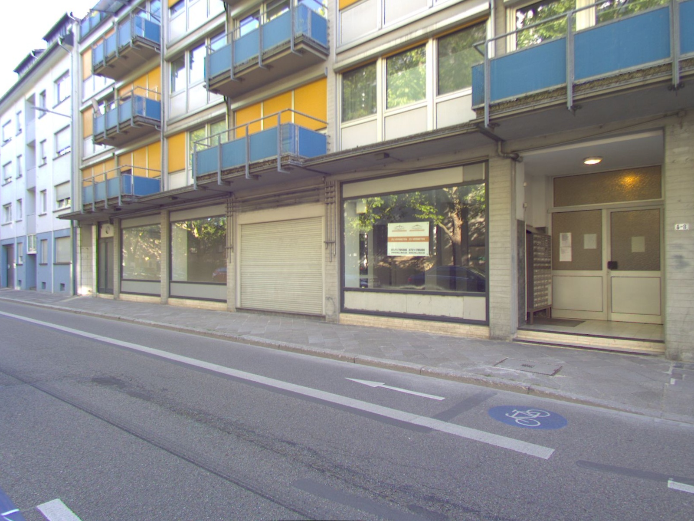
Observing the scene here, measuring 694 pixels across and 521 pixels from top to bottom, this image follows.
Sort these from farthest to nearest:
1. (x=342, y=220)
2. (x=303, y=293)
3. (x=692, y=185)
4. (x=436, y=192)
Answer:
1. (x=303, y=293)
2. (x=342, y=220)
3. (x=436, y=192)
4. (x=692, y=185)

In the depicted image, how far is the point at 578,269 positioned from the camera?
31.3 feet

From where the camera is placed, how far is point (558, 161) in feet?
28.6

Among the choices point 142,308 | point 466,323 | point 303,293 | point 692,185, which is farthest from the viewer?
point 142,308

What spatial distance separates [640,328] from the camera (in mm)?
8941

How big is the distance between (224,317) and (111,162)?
10.9 m

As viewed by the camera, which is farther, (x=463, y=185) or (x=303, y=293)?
(x=303, y=293)

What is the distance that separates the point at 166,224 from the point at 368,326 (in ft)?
30.5

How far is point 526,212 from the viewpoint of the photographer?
8507 millimetres

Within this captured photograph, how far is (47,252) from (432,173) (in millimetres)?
23481

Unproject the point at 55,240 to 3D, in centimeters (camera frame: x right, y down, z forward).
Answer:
(-1593, -107, 2263)

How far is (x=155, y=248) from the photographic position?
1904 centimetres

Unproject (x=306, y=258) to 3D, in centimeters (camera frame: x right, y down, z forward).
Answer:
(-108, -6, 1117)

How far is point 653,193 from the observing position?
8818 millimetres

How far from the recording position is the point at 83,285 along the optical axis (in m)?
20.3

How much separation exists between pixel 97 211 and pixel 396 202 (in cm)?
1192

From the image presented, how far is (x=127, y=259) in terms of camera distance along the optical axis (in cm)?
1804

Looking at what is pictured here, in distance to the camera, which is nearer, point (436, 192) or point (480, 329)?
point (480, 329)

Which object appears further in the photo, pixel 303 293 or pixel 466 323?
pixel 303 293

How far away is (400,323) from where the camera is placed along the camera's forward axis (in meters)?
9.42

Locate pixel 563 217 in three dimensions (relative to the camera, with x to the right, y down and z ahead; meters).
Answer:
(4.69, -0.90, 9.75)

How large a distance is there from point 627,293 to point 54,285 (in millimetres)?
25339

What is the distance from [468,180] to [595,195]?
2.94 meters
